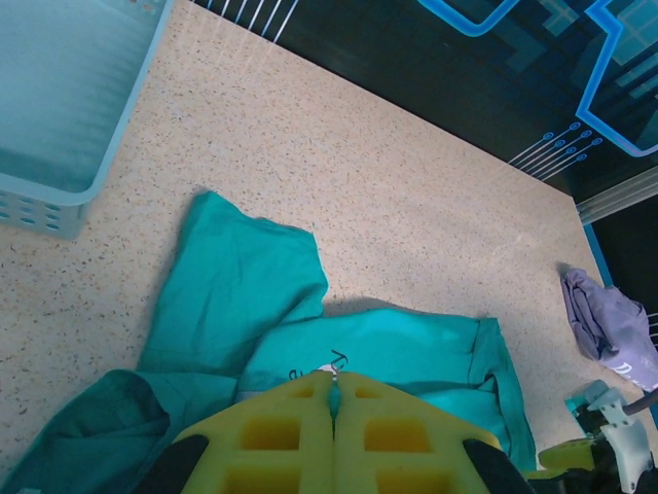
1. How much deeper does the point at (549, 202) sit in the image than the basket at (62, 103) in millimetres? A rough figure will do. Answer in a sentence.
In this image, the point at (549, 202) is behind the basket at (62, 103) by roughly 465 millimeters.
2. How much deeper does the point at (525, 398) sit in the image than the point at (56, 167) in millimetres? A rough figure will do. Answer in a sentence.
In this image, the point at (525, 398) is behind the point at (56, 167) by roughly 197 millimeters.
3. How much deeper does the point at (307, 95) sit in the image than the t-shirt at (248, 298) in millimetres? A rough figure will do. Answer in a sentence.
In this image, the point at (307, 95) is behind the t-shirt at (248, 298) by roughly 185 millimeters.
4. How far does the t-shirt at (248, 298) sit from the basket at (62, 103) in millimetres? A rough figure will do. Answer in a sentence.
distance from the basket at (62, 103) to the t-shirt at (248, 298) is roughly 234 millimeters
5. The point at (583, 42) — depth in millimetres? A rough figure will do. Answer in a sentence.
The range from the camera to the point at (583, 42) is 556 millimeters.
